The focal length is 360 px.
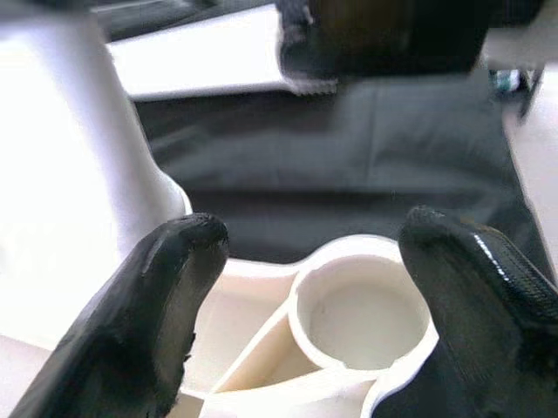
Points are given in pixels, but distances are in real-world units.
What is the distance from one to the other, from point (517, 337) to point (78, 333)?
0.242 ft

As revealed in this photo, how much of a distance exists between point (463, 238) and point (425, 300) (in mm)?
24

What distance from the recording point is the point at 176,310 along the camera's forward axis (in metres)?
0.07

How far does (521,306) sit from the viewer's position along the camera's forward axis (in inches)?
2.33

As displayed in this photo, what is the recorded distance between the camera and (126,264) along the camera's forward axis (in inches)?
2.80

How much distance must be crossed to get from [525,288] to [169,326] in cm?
6.4

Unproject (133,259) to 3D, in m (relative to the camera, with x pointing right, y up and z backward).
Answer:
(-0.030, -0.010, -0.072)

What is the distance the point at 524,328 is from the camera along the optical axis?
0.189 feet

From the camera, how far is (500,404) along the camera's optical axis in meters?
0.06

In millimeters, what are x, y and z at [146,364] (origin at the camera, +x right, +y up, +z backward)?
(-23, -27, -61)

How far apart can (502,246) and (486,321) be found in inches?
0.58

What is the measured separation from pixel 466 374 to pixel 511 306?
0.84 inches

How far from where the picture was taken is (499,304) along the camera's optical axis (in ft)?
0.20

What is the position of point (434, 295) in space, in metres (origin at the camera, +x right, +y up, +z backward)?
(0.037, -0.021, -0.084)

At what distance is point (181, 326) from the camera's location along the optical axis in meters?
0.07

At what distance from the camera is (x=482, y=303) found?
6.7cm

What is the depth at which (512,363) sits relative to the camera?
2.40 inches
